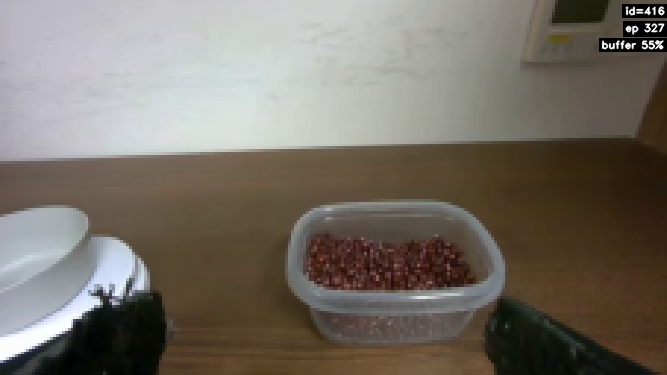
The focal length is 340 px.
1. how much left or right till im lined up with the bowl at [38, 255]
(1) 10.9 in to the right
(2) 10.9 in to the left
(2) 10.9 in to the left
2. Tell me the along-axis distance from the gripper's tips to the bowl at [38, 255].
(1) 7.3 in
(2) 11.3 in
(1) 7.3 in
